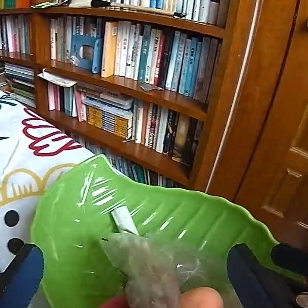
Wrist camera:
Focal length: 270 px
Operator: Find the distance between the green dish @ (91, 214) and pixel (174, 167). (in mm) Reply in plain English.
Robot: Just about 749 millimeters.
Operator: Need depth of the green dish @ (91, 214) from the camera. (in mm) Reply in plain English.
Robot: 228 millimeters or so.
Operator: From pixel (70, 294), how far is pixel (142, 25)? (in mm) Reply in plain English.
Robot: About 854 millimeters apart.
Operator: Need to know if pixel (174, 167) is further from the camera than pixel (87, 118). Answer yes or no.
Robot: No.
